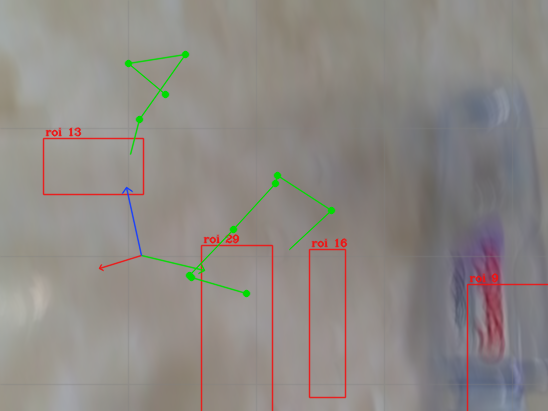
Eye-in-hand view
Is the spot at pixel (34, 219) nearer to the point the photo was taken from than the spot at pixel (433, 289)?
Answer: Yes
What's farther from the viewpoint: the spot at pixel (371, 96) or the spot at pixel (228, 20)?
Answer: The spot at pixel (371, 96)
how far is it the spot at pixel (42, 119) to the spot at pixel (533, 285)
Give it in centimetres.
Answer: 23.6 centimetres
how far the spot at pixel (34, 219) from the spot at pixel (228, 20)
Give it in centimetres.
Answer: 12.8 centimetres
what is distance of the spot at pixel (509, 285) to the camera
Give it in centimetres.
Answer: 29.2 centimetres
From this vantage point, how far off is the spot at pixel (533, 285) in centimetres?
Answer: 29.8 centimetres
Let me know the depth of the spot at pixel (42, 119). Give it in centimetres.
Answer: 20.0 centimetres
